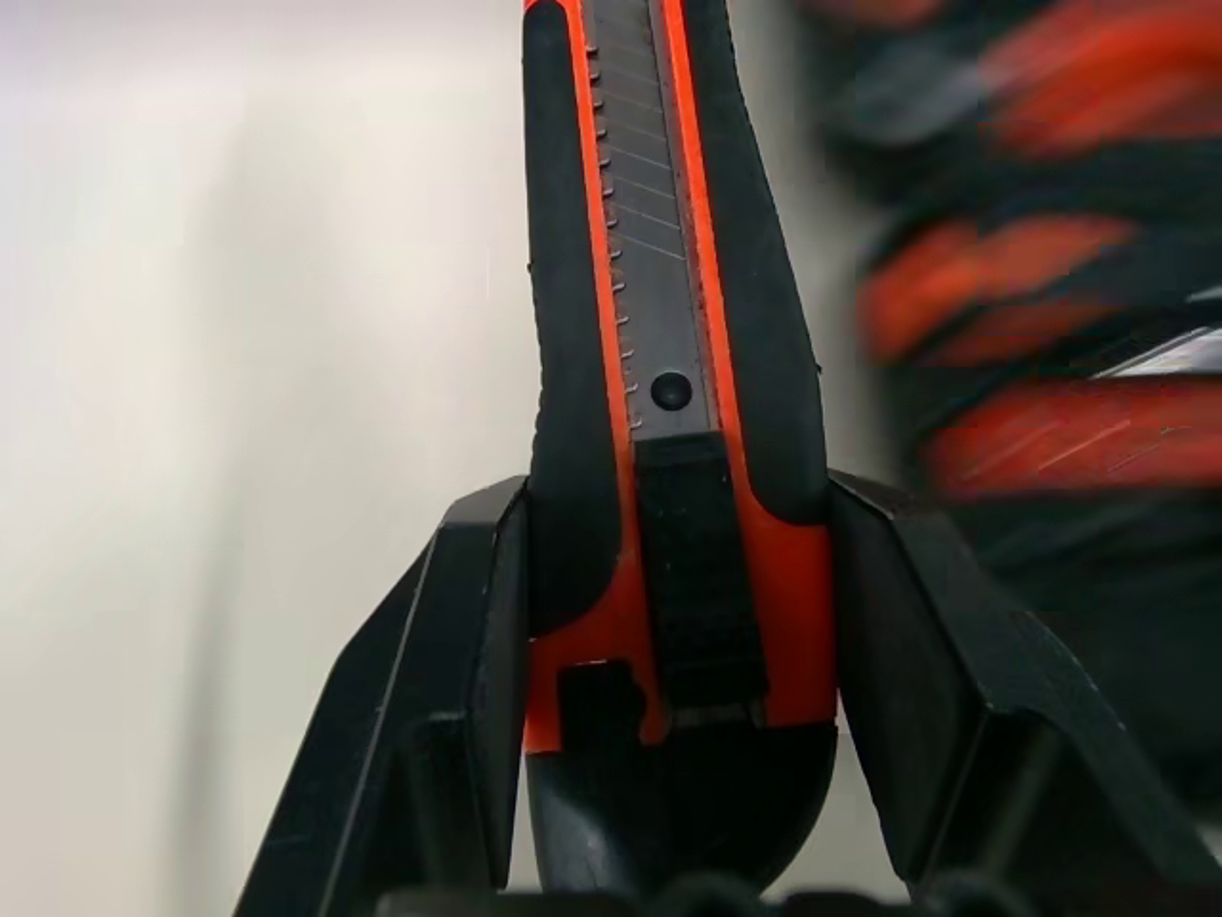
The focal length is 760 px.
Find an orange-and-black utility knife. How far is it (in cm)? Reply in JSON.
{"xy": [680, 705], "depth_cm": 8.6}
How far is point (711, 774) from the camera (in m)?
0.086
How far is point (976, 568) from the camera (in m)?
0.070
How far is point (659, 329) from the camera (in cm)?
9.7
